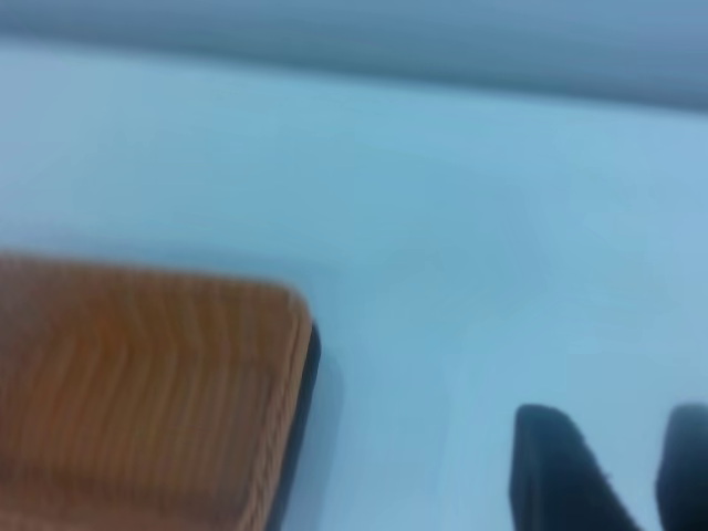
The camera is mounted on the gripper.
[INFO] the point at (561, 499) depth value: 9 centimetres
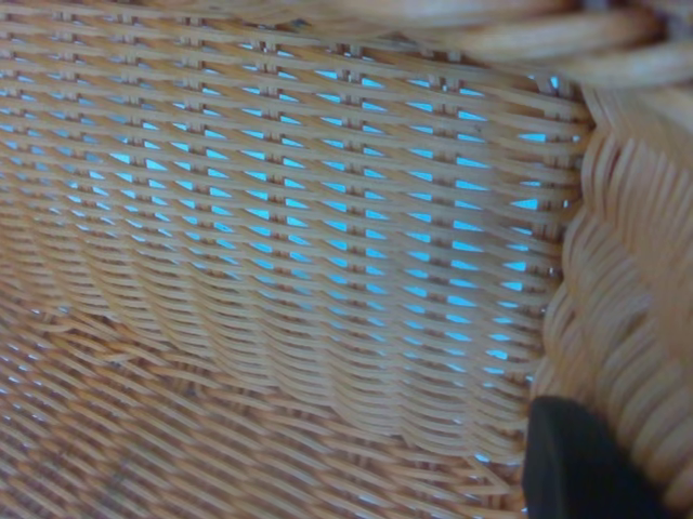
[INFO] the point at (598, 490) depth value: 9 centimetres
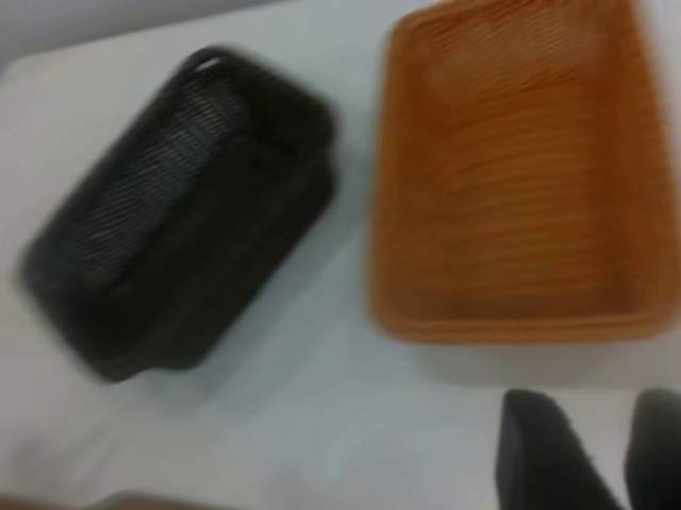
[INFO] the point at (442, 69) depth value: 60 centimetres
